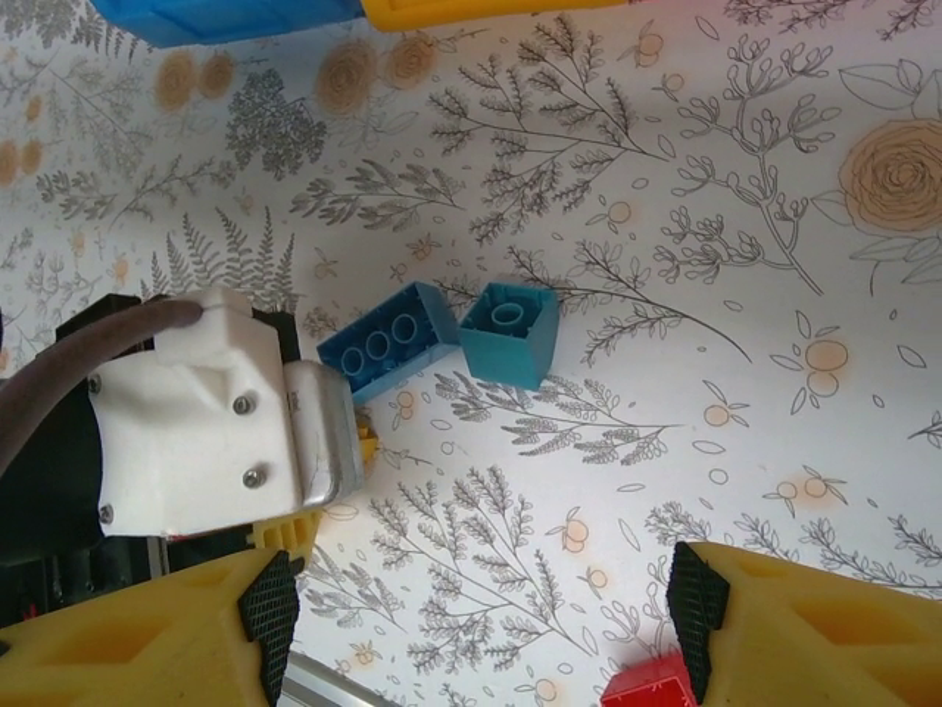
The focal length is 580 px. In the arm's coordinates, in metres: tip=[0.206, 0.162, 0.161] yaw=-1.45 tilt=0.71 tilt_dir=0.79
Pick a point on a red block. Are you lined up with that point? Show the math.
Red block: at (655, 684)
Where the gripper would land if it went straight down: (658, 473)
Error right in the image ≈ 0.000 m
Error up in the image ≈ -0.071 m
Image right, in the arm's axes = (cos(yaw), sin(yaw)) = (cos(-1.45), sin(-1.45)) = (0.121, -0.993)
Image up, in the arm's axes = (-sin(yaw), cos(yaw)) = (0.993, 0.121)
Move = error right × image right + error up × image up = 0.000 × (0.121, -0.993) + (-0.071) × (0.993, 0.121) = (-0.071, -0.009) m
Target = tip + move = (0.206, 0.162) + (-0.071, -0.009) = (0.135, 0.153) m
Distance to move = √((-0.071)² + (-0.009)²) = 0.072 m
Lined up (within 0.02 m)? 0.072 ≥ 0.02, so no
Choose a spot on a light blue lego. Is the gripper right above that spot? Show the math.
Light blue lego: at (508, 330)
Where the gripper would land if it went straight down: (658, 473)
Error right in the image ≈ -0.051 m
Error up in the image ≈ 0.058 m
Image right, in the arm's axes = (cos(yaw), sin(yaw)) = (cos(-1.45), sin(-1.45)) = (0.121, -0.993)
Image up, in the arm's axes = (-sin(yaw), cos(yaw)) = (0.993, 0.121)
Move = error right × image right + error up × image up = -0.051 × (0.121, -0.993) + 0.058 × (0.993, 0.121) = (0.051, 0.058) m
Target = tip + move = (0.206, 0.162) + (0.051, 0.058) = (0.257, 0.220) m
Distance to move = √(0.051² + 0.058²) = 0.077 m
Lined up (within 0.02 m)? 0.077 ≥ 0.02, so no
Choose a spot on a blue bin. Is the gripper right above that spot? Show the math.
Blue bin: at (165, 22)
Where the gripper would land if it went straight down: (658, 473)
Error right in the image ≈ -0.239 m
Error up in the image ≈ 0.239 m
Image right, in the arm's axes = (cos(yaw), sin(yaw)) = (cos(-1.45), sin(-1.45)) = (0.121, -0.993)
Image up, in the arm's axes = (-sin(yaw), cos(yaw)) = (0.993, 0.121)
Move = error right × image right + error up × image up = -0.239 × (0.121, -0.993) + 0.239 × (0.993, 0.121) = (0.208, 0.266) m
Target = tip + move = (0.206, 0.162) + (0.208, 0.266) = (0.414, 0.428) m
Distance to move = √(0.208² + 0.266²) = 0.338 m
Lined up (within 0.02 m)? 0.338 ≥ 0.02, so no
